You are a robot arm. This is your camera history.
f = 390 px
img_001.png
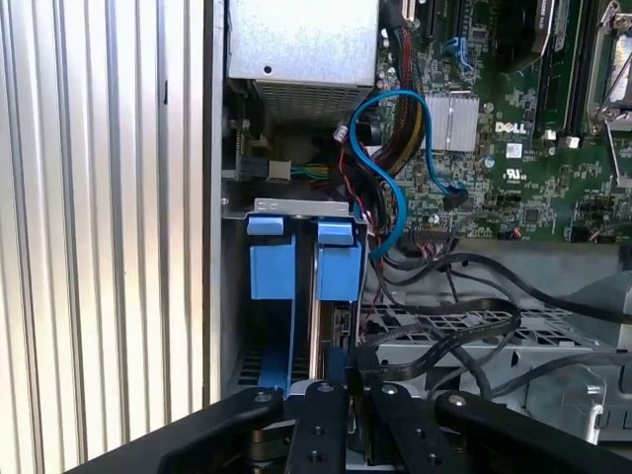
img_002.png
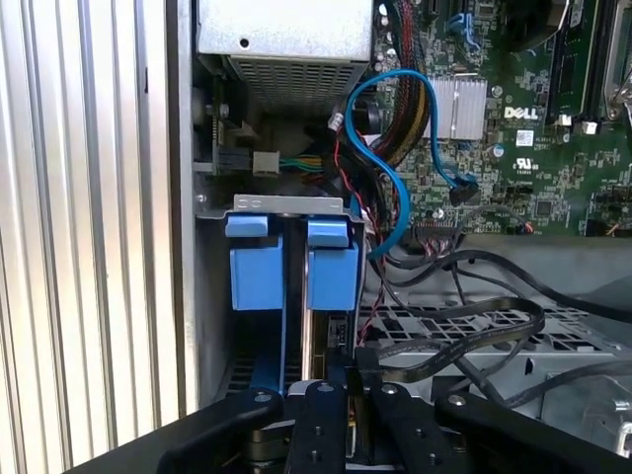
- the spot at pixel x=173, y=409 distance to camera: 341 mm.
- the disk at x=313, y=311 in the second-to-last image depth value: 196 mm.
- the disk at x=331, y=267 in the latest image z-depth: 162 mm.
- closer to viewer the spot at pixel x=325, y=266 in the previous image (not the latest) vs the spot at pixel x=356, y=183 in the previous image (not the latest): The spot at pixel x=325, y=266 in the previous image (not the latest).
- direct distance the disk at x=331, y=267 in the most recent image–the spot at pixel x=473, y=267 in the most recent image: 200 mm.
